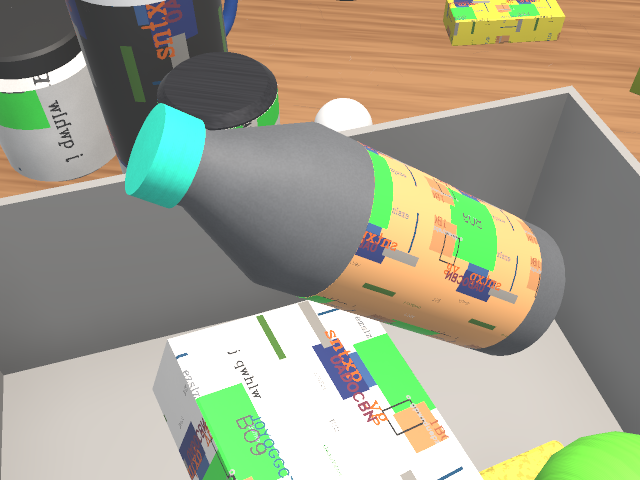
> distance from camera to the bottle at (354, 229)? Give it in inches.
8.2
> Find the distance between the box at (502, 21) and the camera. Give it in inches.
20.4
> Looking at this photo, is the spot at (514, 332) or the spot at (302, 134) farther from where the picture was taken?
spot at (514, 332)
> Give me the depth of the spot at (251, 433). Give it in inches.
8.4
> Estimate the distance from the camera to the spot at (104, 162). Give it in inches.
17.2
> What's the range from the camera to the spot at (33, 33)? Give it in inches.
14.8
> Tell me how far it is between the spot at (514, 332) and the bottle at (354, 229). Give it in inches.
3.6
